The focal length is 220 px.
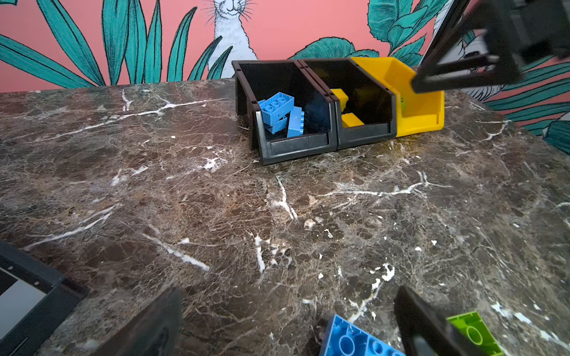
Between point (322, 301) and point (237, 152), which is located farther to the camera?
point (237, 152)

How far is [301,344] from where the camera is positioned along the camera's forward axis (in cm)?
19.6

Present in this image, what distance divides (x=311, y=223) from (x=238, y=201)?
9.7cm

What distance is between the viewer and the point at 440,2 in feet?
2.053

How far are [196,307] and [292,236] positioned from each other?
0.116 meters

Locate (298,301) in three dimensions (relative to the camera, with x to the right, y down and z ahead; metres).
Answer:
(0.013, 0.114, 0.218)

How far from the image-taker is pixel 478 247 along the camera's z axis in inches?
11.18

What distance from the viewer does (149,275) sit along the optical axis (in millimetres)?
215

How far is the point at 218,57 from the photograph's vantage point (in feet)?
1.592

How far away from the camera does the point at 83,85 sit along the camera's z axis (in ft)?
1.378

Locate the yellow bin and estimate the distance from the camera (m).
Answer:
[422,110], 0.432 m

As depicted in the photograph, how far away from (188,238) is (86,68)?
15.77 inches

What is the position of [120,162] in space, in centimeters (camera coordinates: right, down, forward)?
(-22.5, -2.0, 29.8)

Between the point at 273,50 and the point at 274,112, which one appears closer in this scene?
the point at 274,112

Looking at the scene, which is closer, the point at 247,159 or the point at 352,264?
the point at 352,264

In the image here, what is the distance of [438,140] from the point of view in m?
0.434

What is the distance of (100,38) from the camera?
1.263 feet

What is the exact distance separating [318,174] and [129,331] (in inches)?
11.21
